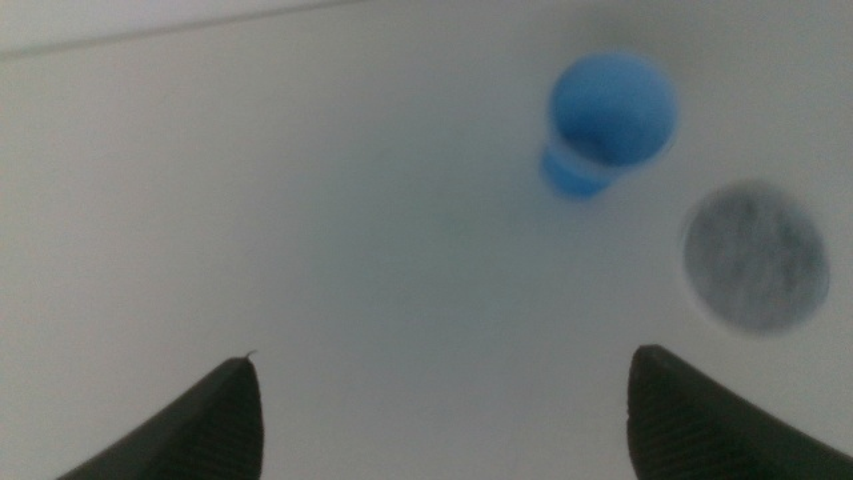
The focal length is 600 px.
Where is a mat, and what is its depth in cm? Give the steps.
Position in the image: (756, 258)
Edges: (720, 189), (789, 327)
Apparent size = sqrt((789 - 720)**2 + (327 - 189)**2) = 154 px
True size ~ 9.1 cm
Distance from the camera = focal length * true size / apparent size = 600 * 9.1 / 154 = 35.5 cm
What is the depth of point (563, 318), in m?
0.368
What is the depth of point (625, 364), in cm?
35.9
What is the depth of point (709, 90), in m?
0.399
